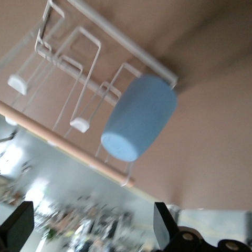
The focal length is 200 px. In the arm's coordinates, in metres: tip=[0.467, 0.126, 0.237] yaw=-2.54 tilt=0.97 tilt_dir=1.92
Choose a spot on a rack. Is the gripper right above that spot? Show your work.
Rack: pixel (75, 79)
Spot straight below the gripper: (156, 35)
Error right in the picture ≈ -0.142 m
Error up in the picture ≈ -0.123 m
Picture right, in the arm's axes = (cos(yaw), sin(yaw)) = (cos(-2.54), sin(-2.54)) = (-0.824, -0.566)
Picture up, in the arm's axes = (-sin(yaw), cos(yaw)) = (0.566, -0.824)
Move = error right × picture right + error up × picture up = -0.142 × (-0.824, -0.566) + (-0.123) × (0.566, -0.824) = (0.047, 0.182) m
Target = tip + move = (0.467, 0.126) + (0.047, 0.182) = (0.514, 0.308) m
Distance to move = √(0.047² + 0.182²) = 0.188 m
Lined up (within 0.02 m)? 0.188 ≥ 0.02, so no
